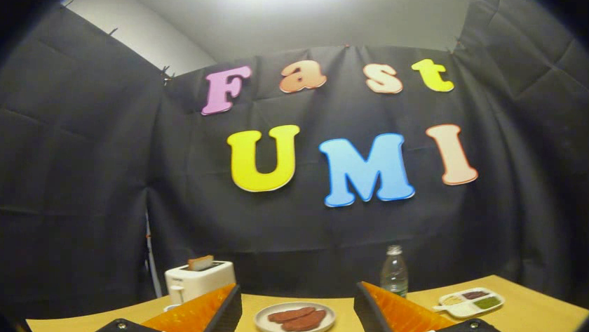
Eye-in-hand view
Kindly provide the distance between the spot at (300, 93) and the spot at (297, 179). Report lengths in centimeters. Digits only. 37.7
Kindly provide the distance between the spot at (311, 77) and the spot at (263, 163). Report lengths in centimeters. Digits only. 43.3
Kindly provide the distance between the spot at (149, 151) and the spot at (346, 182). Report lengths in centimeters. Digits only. 90.7
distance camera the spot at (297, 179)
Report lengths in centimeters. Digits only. 75.8
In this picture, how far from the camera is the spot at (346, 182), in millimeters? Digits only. 717
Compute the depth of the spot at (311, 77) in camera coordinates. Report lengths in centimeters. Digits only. 85.2
